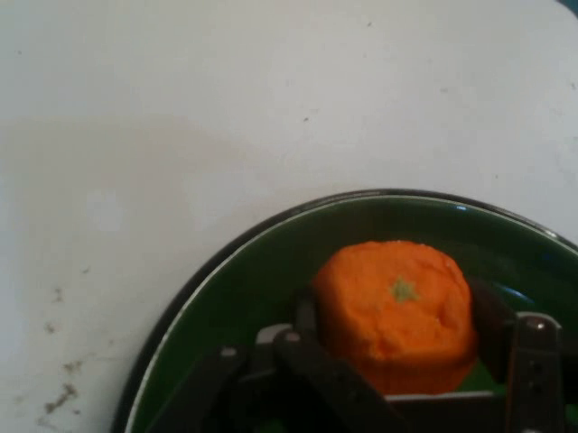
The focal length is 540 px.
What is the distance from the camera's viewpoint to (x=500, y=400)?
0.113 metres

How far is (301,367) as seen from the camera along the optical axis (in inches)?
4.65

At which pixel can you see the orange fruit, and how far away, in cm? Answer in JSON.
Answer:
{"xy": [398, 312], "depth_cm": 15.9}

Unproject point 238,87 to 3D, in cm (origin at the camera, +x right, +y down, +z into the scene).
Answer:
(-2.7, -6.9, 29.4)

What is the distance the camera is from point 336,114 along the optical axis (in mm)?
298

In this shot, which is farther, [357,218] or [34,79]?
[34,79]

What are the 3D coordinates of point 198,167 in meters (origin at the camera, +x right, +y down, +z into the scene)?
(-0.043, -0.023, 0.260)

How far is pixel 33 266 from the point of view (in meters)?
0.217

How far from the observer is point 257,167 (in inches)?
10.49

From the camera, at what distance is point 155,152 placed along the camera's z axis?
0.259m

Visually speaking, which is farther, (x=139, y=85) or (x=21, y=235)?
(x=139, y=85)

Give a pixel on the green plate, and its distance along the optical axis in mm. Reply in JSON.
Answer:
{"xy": [244, 297], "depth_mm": 210}

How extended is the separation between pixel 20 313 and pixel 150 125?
4.20 inches

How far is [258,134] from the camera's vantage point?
0.913ft

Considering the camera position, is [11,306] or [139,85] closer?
[11,306]

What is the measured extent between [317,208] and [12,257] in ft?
0.404

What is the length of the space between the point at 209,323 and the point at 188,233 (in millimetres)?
52

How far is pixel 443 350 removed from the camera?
152 millimetres

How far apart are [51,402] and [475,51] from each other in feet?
1.017
